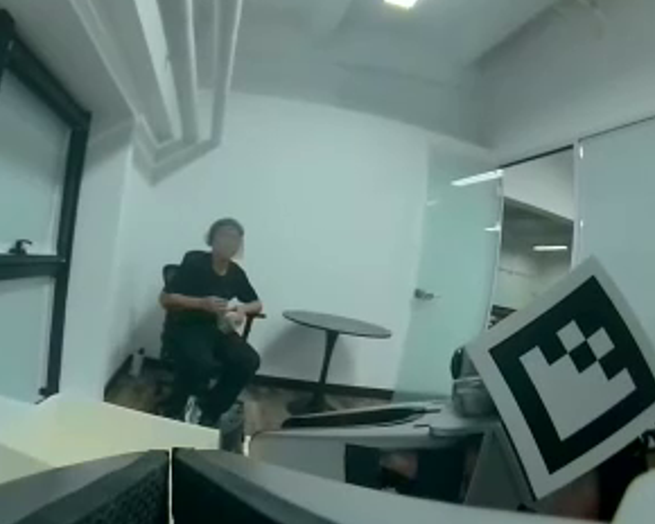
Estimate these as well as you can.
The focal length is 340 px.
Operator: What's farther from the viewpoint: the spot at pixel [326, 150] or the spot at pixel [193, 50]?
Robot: The spot at pixel [326, 150]
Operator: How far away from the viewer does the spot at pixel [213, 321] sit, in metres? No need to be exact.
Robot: About 1.9 m
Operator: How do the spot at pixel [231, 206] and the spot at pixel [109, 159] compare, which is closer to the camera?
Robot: The spot at pixel [109, 159]
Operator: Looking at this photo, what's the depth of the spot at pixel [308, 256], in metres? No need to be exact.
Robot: About 3.0 m
